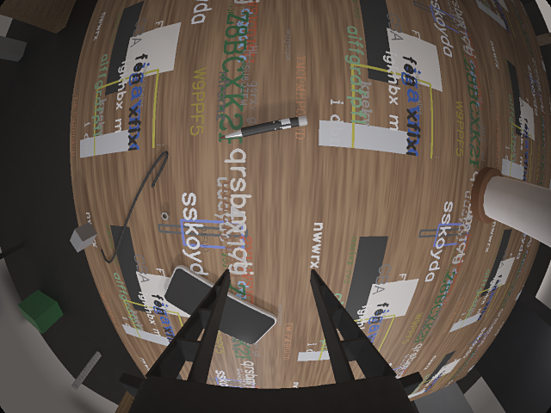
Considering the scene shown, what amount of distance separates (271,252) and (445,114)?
0.974 ft

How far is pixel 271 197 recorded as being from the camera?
23.2 centimetres

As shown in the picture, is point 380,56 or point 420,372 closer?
point 380,56

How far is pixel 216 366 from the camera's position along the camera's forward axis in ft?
1.03

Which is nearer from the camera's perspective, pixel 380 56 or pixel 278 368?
pixel 380 56

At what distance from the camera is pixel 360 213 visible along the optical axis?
0.23 m

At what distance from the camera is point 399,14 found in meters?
0.17

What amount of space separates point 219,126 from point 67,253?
1.94m

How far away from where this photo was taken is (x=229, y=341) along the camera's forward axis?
29.0 centimetres

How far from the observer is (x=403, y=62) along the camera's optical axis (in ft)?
0.61

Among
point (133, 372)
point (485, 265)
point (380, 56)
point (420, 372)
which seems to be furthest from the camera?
point (133, 372)

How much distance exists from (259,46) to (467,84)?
1.003ft

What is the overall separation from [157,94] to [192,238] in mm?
185

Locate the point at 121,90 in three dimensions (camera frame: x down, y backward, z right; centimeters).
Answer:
(-15.4, -20.0, -20.5)

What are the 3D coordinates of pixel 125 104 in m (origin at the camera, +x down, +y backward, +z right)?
(-0.133, -0.205, -0.196)

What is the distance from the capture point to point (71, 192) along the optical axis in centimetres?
98.4

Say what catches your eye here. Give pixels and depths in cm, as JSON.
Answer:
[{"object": "pen", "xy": [269, 126], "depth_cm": 20.4}, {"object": "block", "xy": [83, 237], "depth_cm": 22.1}, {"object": "phone", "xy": [236, 311], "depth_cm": 26.3}, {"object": "nut", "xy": [164, 217], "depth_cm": 23.7}]

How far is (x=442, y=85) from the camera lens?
0.19 m
